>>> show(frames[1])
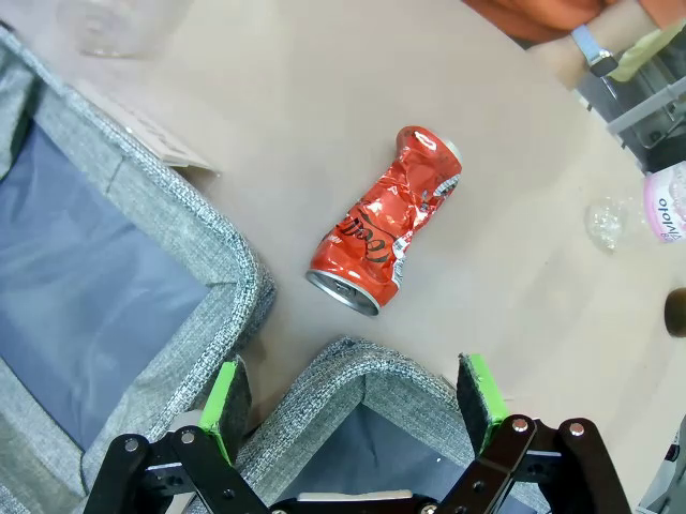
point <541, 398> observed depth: 27.5 cm
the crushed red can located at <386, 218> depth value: 23.9 cm
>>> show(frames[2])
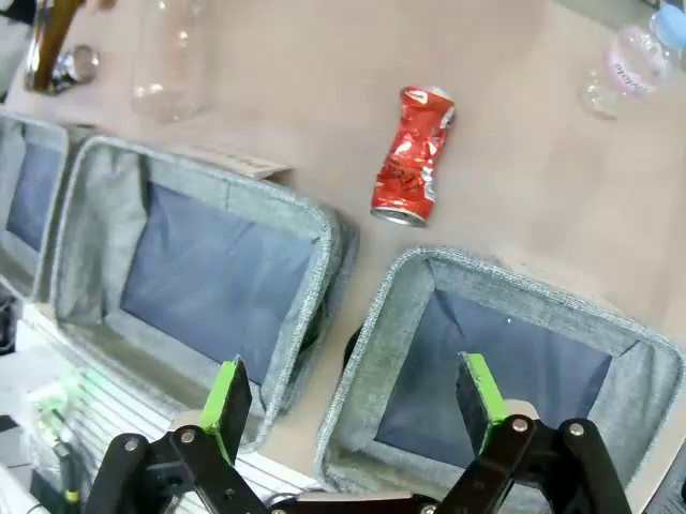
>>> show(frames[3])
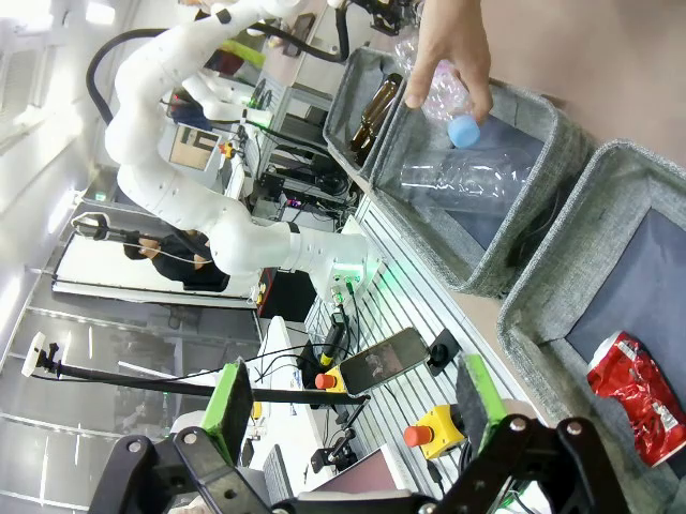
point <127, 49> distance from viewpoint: 377.0 cm
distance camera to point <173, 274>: 256.1 cm
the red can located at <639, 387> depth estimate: 24.3 cm
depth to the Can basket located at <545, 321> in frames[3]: 36.5 cm
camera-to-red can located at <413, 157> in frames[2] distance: 33.1 cm
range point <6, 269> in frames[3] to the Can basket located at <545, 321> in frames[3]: 369.0 cm
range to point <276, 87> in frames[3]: 224.4 cm
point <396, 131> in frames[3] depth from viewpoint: 57.0 cm
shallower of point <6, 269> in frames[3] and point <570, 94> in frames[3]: Point <570, 94> in frames[3]
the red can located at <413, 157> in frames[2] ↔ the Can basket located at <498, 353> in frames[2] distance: 19.6 cm
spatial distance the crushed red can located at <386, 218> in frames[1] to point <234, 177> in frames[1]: 11.1 cm
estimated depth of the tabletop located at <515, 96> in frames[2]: 34.0 cm
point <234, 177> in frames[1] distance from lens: 26.2 cm
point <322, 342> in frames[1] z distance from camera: 25.5 cm
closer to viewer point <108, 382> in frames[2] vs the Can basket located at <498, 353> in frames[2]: The Can basket located at <498, 353> in frames[2]
